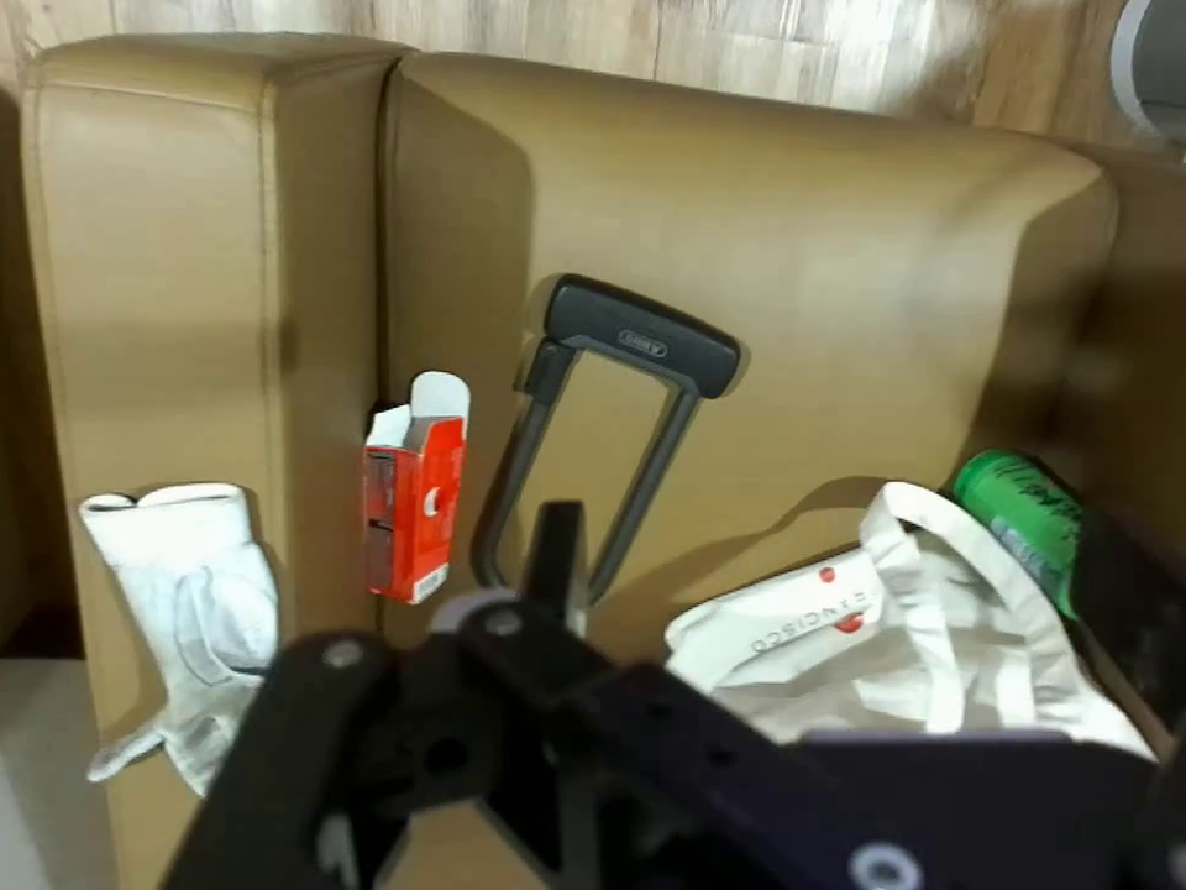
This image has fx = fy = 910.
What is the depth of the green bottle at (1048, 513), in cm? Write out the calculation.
Physical size ≈ 6.5 cm
Edge pixels: (1009, 551), (1071, 492)
Apparent size = √((1071 - 1009)² + (551 - 492)²) = 86 px
Distance from the camera = focal length × physical size / apparent size = 910 × 6.5 / 86 = 68.8 cm
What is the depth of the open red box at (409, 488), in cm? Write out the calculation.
Physical size ≈ 18.0 cm
Edge pixels: (396, 601), (424, 373)
Apparent size = √((424 - 396)² + (601 - 373)²) = 230 px
Distance from the camera = focal length × physical size / apparent size = 910 × 18.0 / 230 = 71.2 cm
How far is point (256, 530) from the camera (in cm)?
44.2
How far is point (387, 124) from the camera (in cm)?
59.2
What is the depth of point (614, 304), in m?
0.624
